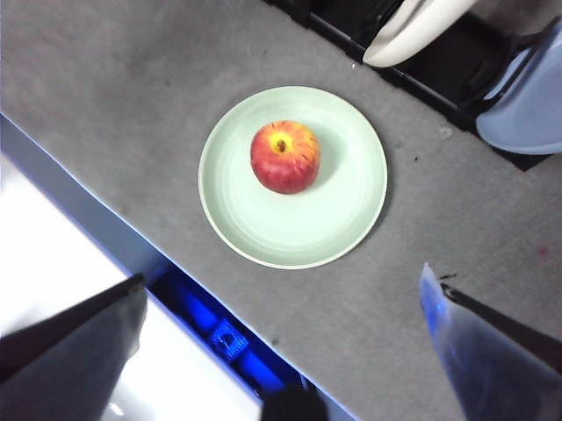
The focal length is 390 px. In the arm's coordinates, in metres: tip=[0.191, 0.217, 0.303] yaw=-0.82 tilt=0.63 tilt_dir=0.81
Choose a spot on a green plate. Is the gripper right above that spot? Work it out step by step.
Green plate: at (303, 230)
Going straight down, the gripper lands at: (298, 305)
Offset right in the picture ≈ 0.006 m
Offset up in the picture ≈ 0.078 m
Picture right, in the arm's axes = (cos(yaw), sin(yaw)) = (cos(-0.82), sin(-0.82)) = (0.682, -0.731)
Picture up, in the arm's axes = (-sin(yaw), cos(yaw)) = (0.731, 0.682)
Move = offset right × picture right + offset up × picture up = 0.006 × (0.682, -0.731) + 0.078 × (0.731, 0.682) = (0.061, 0.049) m
Goal = tip + move = (0.191, 0.217) + (0.061, 0.049) = (0.252, 0.266) m
Length of the move = √(0.061² + 0.049²) = 0.078 m
Lined up (within 0.02 m)? 0.078 ≥ 0.02, so no
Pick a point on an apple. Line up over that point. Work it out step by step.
Apple: at (285, 148)
Going straight down, the gripper lands at: (298, 305)
Offset right in the picture ≈ -0.011 m
Offset up in the picture ≈ 0.145 m
Picture right, in the arm's axes = (cos(yaw), sin(yaw)) = (cos(-0.82), sin(-0.82)) = (0.682, -0.731)
Picture up, in the arm's axes = (-sin(yaw), cos(yaw)) = (0.731, 0.682)
Move = offset right × picture right + offset up × picture up = -0.011 × (0.682, -0.731) + 0.145 × (0.731, 0.682) = (0.098, 0.107) m
Goal = tip + move = (0.191, 0.217) + (0.098, 0.107) = (0.289, 0.324) m
Length of the move = √(0.098² + 0.107²) = 0.145 m
Lined up before the move (within 0.02 m)? 0.145 ≥ 0.02, so no
